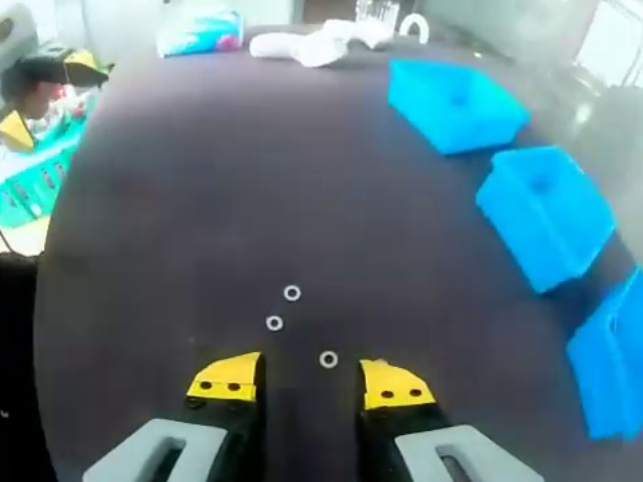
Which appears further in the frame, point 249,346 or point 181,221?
point 181,221

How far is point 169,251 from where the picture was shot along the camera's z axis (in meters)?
0.17

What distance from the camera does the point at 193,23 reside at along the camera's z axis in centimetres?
30.2

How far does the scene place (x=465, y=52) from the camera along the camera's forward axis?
48.5cm

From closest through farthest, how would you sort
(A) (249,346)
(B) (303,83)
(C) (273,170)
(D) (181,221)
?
(A) (249,346) → (D) (181,221) → (C) (273,170) → (B) (303,83)

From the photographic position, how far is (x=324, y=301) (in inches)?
6.46

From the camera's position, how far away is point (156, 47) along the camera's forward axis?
35.5 cm

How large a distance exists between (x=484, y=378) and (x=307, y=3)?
1704 millimetres

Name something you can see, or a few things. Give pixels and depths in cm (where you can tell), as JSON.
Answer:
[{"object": "glass cup", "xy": [379, 12]}, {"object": "dark table", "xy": [168, 230], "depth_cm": 17.4}, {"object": "green basket", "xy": [20, 184]}]

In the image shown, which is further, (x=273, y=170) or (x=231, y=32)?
(x=231, y=32)

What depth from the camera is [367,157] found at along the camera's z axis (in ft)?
0.78

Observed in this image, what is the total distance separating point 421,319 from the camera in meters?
0.17

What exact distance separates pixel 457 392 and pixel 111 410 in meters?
0.20

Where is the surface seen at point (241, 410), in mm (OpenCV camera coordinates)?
(-23, 51, 71)

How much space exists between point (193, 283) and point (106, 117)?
25.4 cm

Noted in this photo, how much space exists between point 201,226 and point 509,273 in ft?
0.77

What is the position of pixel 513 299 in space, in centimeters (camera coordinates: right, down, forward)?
(14.7, 4.7, 17.9)

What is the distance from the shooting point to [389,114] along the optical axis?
283 mm
